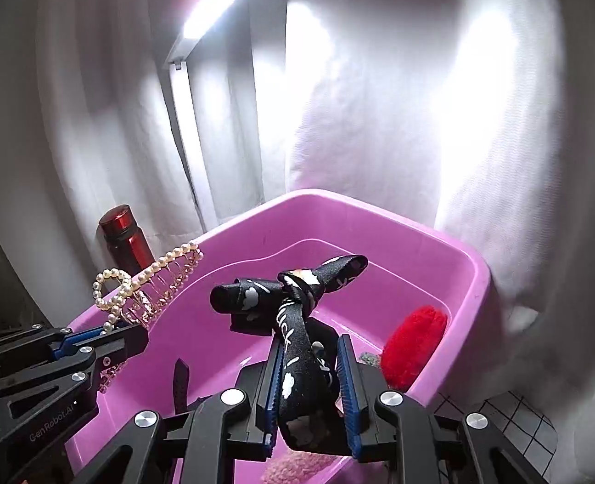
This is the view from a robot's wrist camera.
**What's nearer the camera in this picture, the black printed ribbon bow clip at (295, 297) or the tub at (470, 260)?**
the black printed ribbon bow clip

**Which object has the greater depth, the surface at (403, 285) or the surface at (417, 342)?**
the surface at (403, 285)

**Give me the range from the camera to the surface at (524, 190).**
roughly 15.3 cm

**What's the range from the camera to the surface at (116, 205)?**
roughly 49.0 cm

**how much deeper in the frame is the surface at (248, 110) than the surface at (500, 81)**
roughly 37.7 cm

